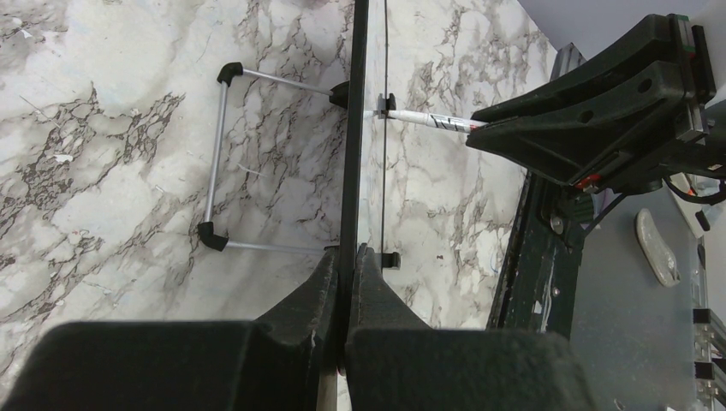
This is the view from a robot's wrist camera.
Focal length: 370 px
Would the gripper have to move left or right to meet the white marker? Right, that's it.
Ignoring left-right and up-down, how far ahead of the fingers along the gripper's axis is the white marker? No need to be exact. 6 inches.
